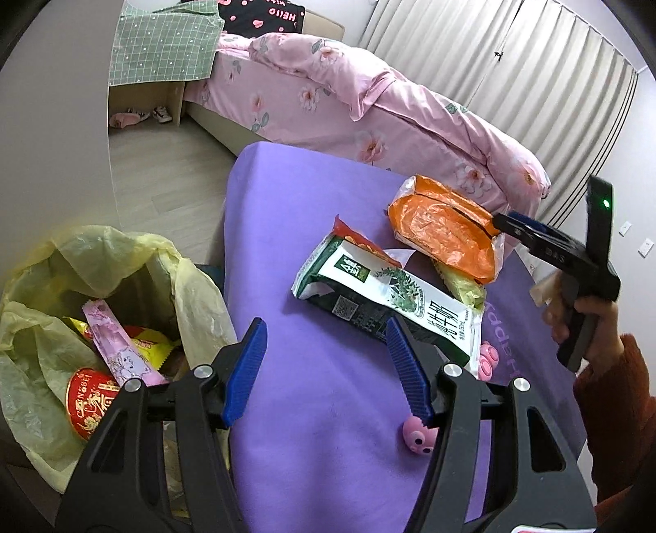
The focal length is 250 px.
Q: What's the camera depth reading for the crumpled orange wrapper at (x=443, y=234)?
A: approx. 10.3 inches
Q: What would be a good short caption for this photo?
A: Clearing up wrappers in a bedroom
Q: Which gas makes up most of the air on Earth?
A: Nitrogen
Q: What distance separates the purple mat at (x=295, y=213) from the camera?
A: approx. 10.4 inches
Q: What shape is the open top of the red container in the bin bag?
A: Round
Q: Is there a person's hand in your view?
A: Yes, on the right
